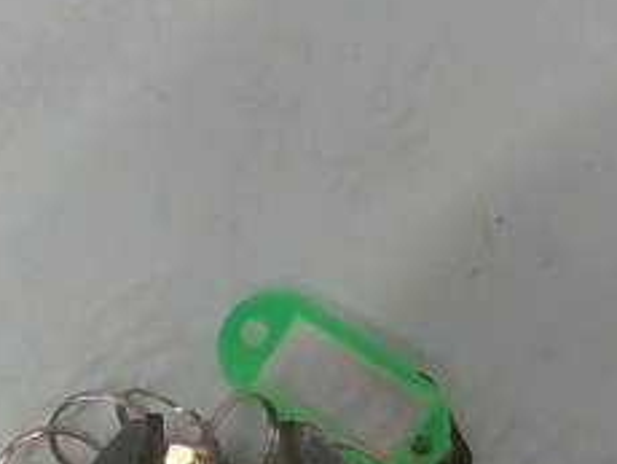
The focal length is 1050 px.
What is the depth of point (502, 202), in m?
0.207
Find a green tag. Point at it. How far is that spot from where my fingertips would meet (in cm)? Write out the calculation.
Where the fingertips would meet: at (218, 448), depth ≈ 14.9 cm
Green tag: at (288, 350), depth ≈ 20.7 cm
Forward = object depth − fingertip depth = 20.7 − 14.9 = 5.8 cm
Right of the fingertips ≈ 1.3 cm
Down from the fingertips ≈ -1.3 cm
Total distance = √(forward² + right² + down²) = √(5.8² + 1.3² + (-1.3)²) = 6.1 cm
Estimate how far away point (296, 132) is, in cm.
21.3
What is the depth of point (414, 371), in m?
0.203
